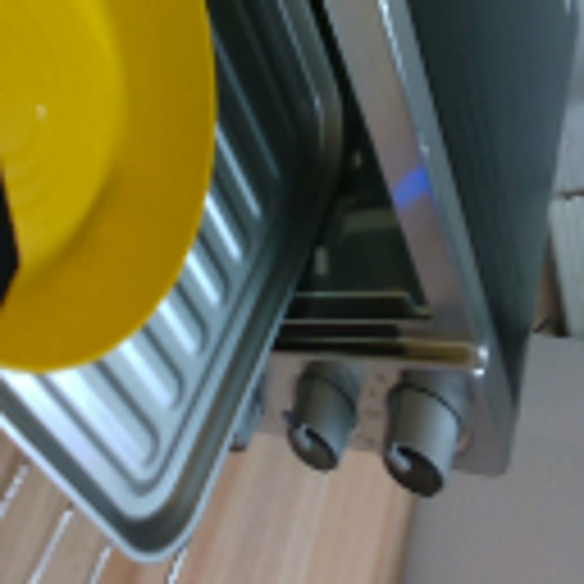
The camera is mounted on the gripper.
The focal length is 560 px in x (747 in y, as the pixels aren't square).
The picture puts the ribbed baking sheet at (216,344) at a depth of 265 millimeters.
From the yellow dish at (93,161) to the ribbed baking sheet at (216,344) it is 84 millimeters.
The actual distance between the spot at (449,130) and the spot at (34,102) is close to 155 millimeters.
The yellow dish at (93,161) appears at a camera distance of 217 millimeters.
From the viewpoint of this photo, the spot at (107,376) is 225 millimeters away.
